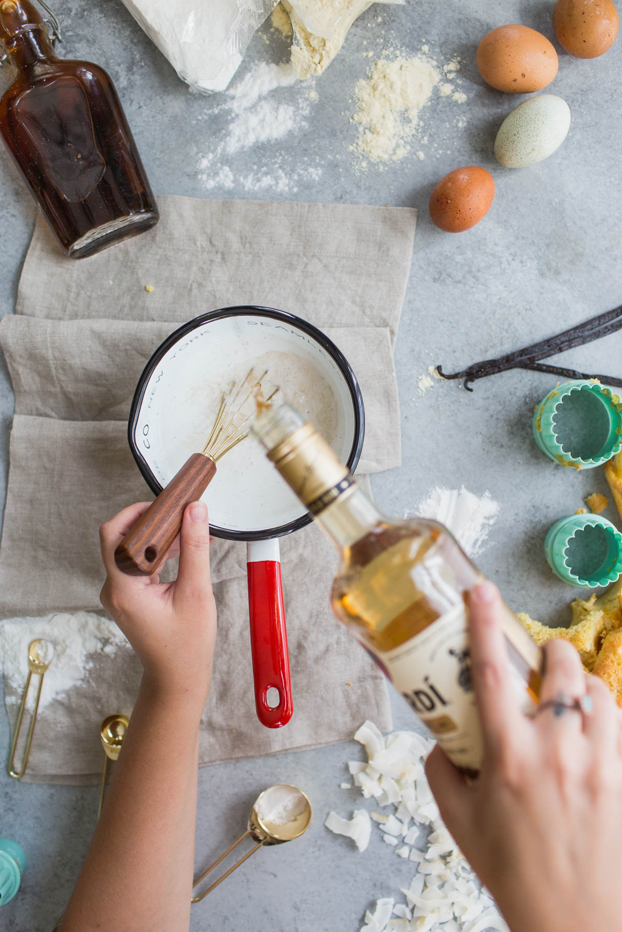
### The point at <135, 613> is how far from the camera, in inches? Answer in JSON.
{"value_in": 21}

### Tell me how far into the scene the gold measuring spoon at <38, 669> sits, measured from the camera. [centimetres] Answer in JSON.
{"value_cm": 68}

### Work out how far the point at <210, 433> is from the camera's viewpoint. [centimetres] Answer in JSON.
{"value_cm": 65}

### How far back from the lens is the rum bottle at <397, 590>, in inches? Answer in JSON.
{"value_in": 15}

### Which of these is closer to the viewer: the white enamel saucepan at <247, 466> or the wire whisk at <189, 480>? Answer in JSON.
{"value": "wire whisk"}

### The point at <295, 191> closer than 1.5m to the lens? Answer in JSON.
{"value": true}

